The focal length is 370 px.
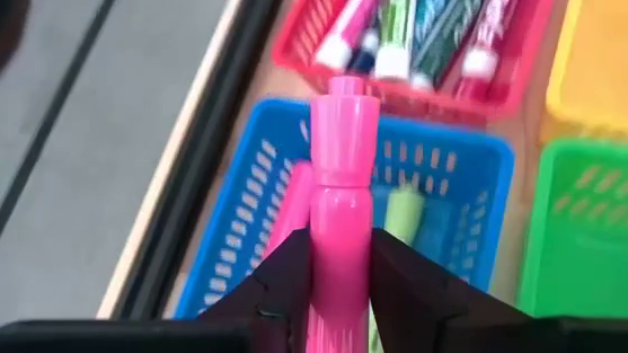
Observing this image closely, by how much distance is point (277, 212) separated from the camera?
0.197 m

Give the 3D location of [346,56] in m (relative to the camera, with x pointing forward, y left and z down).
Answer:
(0.202, -0.018, -0.065)

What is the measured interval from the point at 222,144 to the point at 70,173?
58.96 inches

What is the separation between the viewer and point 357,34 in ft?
0.676

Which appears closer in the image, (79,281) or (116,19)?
(79,281)

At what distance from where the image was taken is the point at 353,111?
0.296 ft

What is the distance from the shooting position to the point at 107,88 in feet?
4.980

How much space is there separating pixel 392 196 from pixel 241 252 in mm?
79

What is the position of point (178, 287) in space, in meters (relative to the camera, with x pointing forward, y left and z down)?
(0.214, 0.081, 0.066)

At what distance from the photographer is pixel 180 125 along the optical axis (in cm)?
24.3

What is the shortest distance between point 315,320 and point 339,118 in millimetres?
53

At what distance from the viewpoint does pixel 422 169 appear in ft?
0.564

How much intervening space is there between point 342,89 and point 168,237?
0.158m

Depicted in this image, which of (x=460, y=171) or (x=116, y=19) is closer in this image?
(x=460, y=171)

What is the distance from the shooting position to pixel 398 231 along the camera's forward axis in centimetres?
17.3

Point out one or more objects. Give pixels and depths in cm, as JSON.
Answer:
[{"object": "blue tray", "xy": [249, 192], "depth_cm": 18.0}, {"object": "pink marker", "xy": [342, 147], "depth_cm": 9.2}]

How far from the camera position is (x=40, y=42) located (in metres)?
1.737

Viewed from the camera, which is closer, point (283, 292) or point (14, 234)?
point (283, 292)
